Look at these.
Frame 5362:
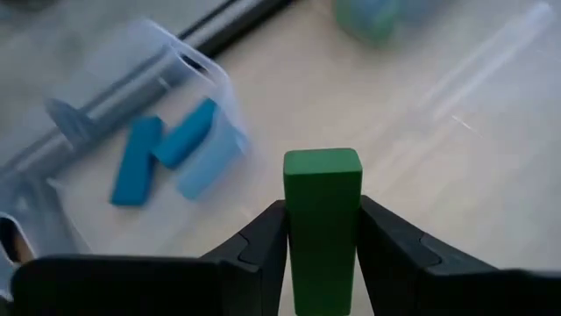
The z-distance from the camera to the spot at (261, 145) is 0.262 metres.
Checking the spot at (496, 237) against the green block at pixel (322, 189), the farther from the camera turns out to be the spot at (496, 237).
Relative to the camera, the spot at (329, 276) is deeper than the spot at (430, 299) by 0.049 metres.
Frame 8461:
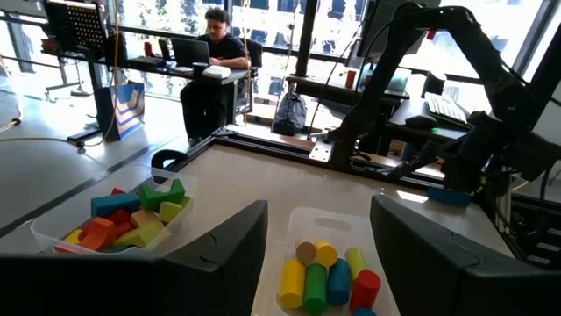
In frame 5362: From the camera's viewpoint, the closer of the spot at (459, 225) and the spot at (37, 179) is the spot at (459, 225).
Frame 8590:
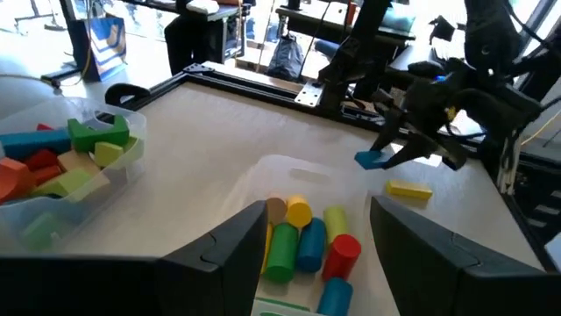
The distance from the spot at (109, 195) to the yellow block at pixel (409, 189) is 0.444 metres.
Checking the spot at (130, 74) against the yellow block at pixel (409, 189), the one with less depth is the yellow block at pixel (409, 189).
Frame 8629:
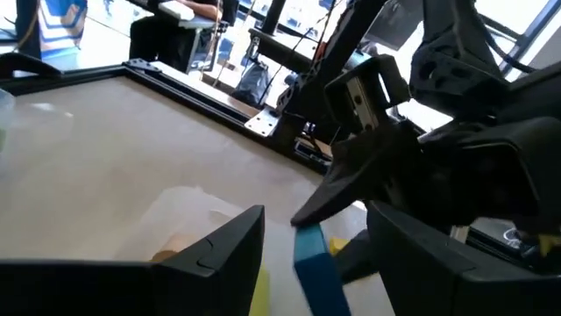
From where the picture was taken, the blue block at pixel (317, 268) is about 0.111 metres away.
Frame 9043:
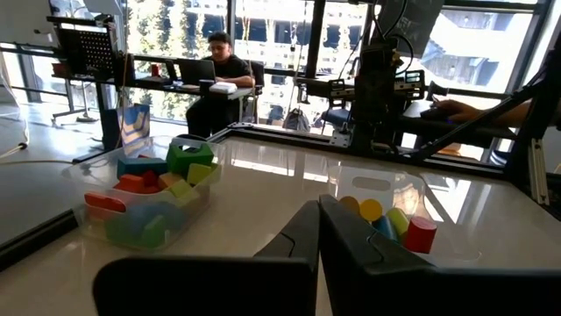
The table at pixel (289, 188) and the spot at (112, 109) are 2.715 metres apart.
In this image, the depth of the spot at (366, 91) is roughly 0.533 metres.
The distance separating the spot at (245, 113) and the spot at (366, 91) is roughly 2.195 metres.
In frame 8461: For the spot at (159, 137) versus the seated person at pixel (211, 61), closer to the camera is the seated person at pixel (211, 61).
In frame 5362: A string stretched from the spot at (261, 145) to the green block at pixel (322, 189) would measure 0.178 metres.
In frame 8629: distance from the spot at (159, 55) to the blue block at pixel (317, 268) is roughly 2.471 metres
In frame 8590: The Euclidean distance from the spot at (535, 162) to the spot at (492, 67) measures 0.369 metres.
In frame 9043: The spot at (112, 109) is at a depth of 2.640 metres.
